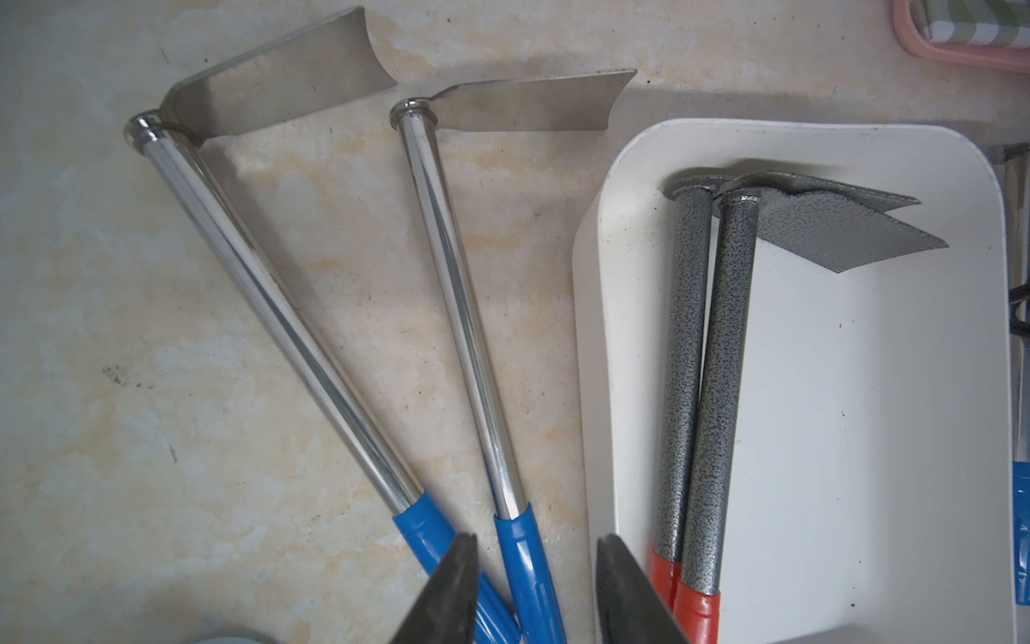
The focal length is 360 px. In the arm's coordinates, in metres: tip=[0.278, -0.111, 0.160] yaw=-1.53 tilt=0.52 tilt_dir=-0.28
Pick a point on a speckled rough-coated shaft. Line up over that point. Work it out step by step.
Speckled rough-coated shaft: at (738, 204)
Where the gripper would land: (485, 425)
Gap right in the picture ≈ 0.155 m
Gap up in the picture ≈ 0.127 m
Picture right, in the arm's axes = (cos(yaw), sin(yaw)) = (cos(-1.53), sin(-1.53)) = (0.041, -0.999)
Picture up, in the arm's axes = (-sin(yaw), cos(yaw)) = (0.999, 0.041)
Move = gap right × picture right + gap up × picture up = 0.155 × (0.041, -0.999) + 0.127 × (0.999, 0.041) = (0.133, -0.150) m
Target = tip + move = (0.278, -0.111) + (0.133, -0.150) = (0.411, -0.261) m
Length of the move = √(0.133² + (-0.150)²) = 0.200 m
Lined up before the move (within 0.02 m)? 0.200 ≥ 0.02, so no
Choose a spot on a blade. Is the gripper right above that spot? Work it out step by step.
Blade: at (313, 70)
Where the gripper would land: (485, 425)
Gap right in the picture ≈ -0.094 m
Gap up in the picture ≈ 0.186 m
Picture right, in the arm's axes = (cos(yaw), sin(yaw)) = (cos(-1.53), sin(-1.53)) = (0.041, -0.999)
Picture up, in the arm's axes = (-sin(yaw), cos(yaw)) = (0.999, 0.041)
Move = gap right × picture right + gap up × picture up = -0.094 × (0.041, -0.999) + 0.186 × (0.999, 0.041) = (0.182, 0.102) m
Target = tip + move = (0.278, -0.111) + (0.182, 0.102) = (0.460, -0.009) m
Length of the move = √(0.182² + 0.102²) = 0.209 m
Lined up (within 0.02 m)? 0.209 ≥ 0.02, so no
